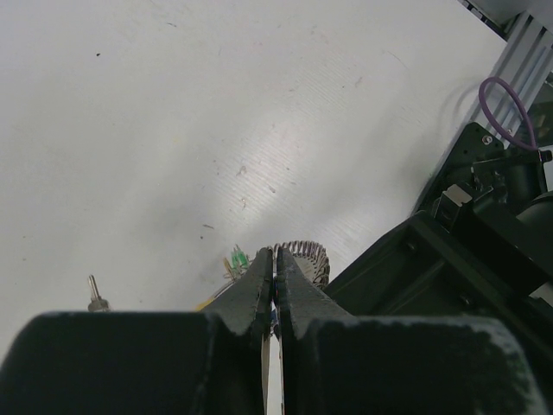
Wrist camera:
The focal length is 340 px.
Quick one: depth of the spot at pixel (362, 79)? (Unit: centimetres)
The depth is 48.2 centimetres.

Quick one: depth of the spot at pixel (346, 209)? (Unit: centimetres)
The depth is 47.7 centimetres.

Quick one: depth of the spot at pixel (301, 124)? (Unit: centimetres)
The depth is 46.6 centimetres.

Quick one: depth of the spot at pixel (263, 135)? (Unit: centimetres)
The depth is 45.7 centimetres.

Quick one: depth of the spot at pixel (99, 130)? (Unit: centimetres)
The depth is 42.0 centimetres.

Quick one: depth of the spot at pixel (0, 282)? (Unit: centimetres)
The depth is 40.0 centimetres.

